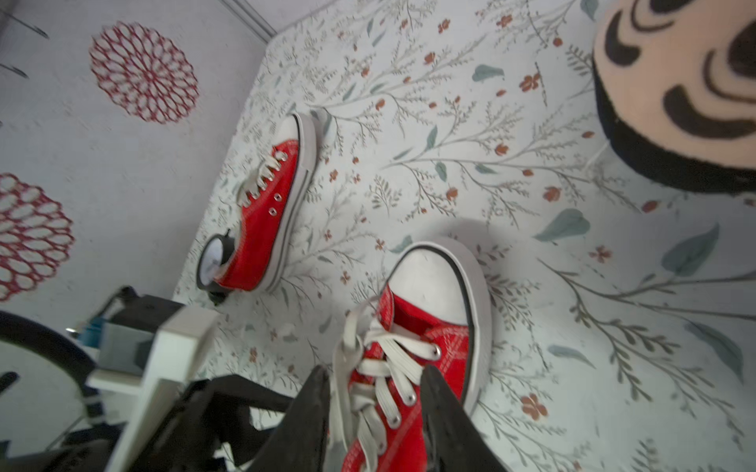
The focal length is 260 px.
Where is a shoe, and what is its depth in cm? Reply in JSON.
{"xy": [274, 189], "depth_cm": 34.8}
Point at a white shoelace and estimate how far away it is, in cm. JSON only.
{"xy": [352, 402], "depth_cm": 17.8}
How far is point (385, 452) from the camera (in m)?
0.169
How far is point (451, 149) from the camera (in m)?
0.260
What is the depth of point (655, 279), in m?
0.154
